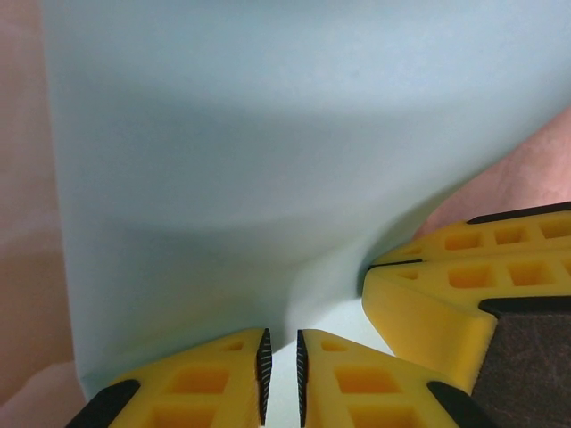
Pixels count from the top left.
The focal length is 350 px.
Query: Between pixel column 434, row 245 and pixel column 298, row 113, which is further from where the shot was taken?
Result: Pixel column 434, row 245 is further.
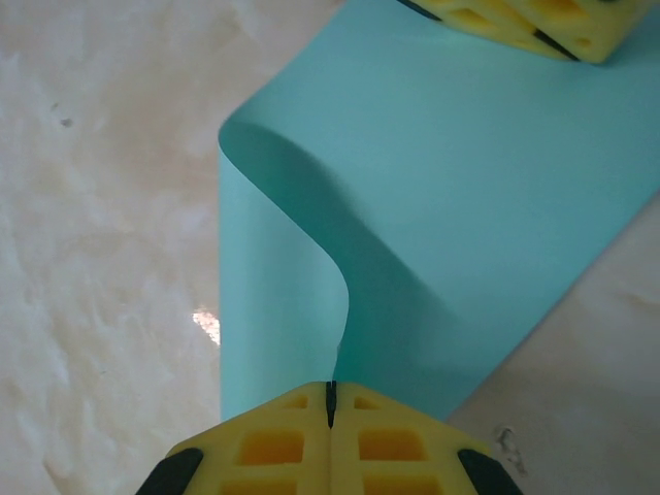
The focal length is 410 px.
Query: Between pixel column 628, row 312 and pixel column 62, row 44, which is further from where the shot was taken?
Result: Pixel column 62, row 44 is further.
